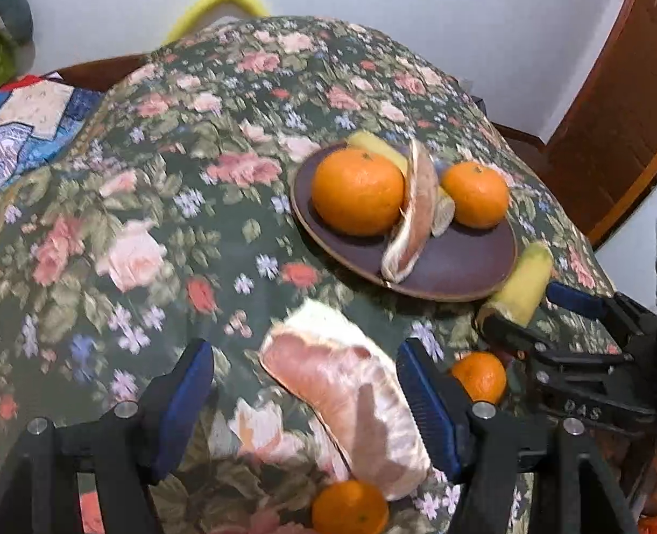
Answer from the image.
greater camera distance (the spot at pixel (428,204), the spot at pixel (236,482)): The spot at pixel (428,204).
the spot at pixel (405,507) ↔ the spot at pixel (496,106) distance: 216 centimeters.
the spot at pixel (496,106) camera distance: 169 centimeters.
the spot at pixel (433,134) camera range: 39 centimeters.
the spot at pixel (477,52) distance from viewpoint: 134 centimeters.
depth to the spot at pixel (405,507): 13 centimeters.
